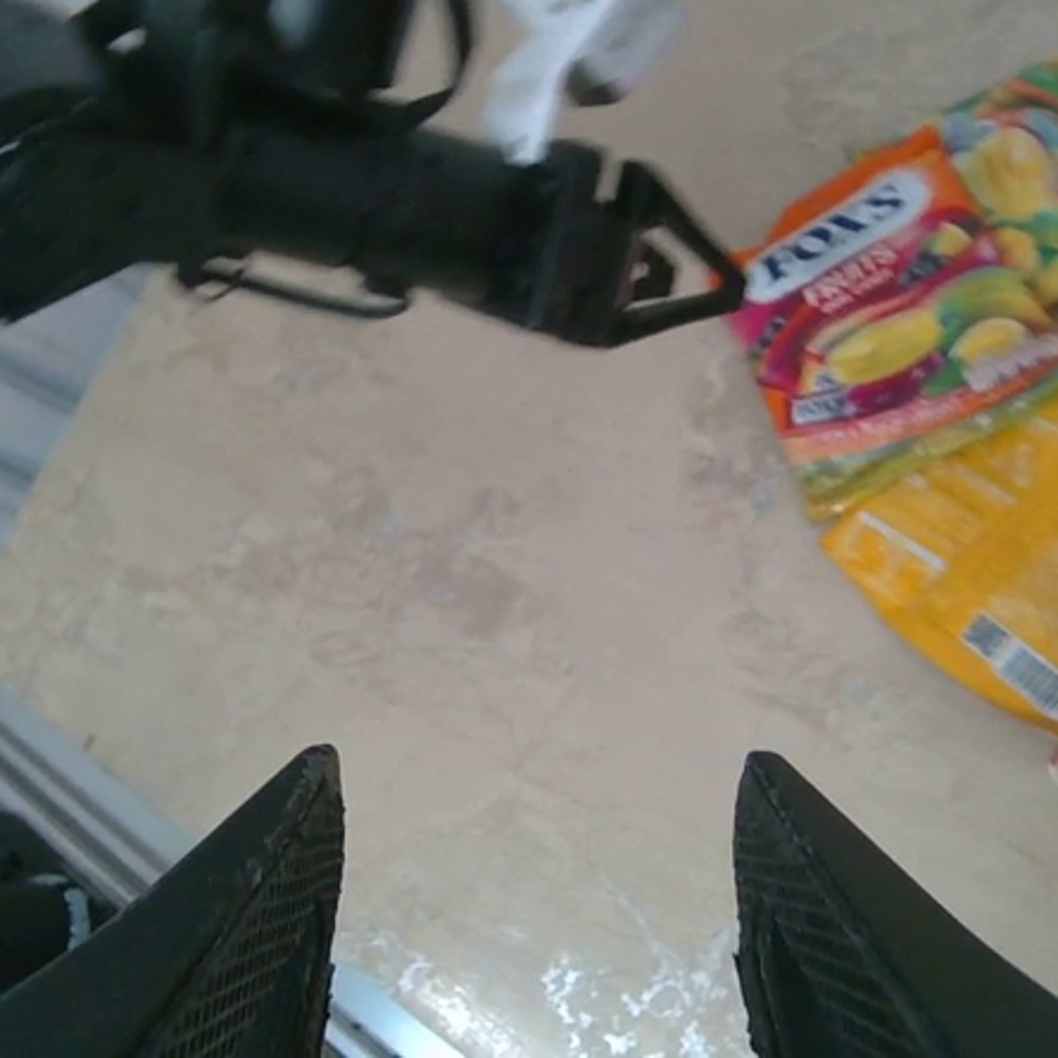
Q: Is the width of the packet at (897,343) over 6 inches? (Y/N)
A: N
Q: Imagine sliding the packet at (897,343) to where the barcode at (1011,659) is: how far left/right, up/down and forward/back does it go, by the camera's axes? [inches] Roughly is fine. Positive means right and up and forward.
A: (1, -5, -2)
